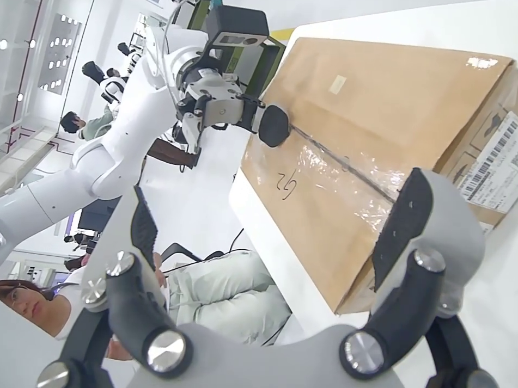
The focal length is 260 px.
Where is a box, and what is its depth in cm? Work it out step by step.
Location: (375, 112)
Opposite edges: (270, 214), (512, 59)
Span in the image = √((512 - 270)² + (214 - 59)²) = 287 px
Real span ≈ 28.7 cm
Distance from the camera = focal length × real span / span in the image = 260 × 28.7 / 287 = 26.0 cm
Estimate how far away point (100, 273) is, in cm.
7.9
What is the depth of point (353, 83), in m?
0.273
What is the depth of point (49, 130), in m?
5.444
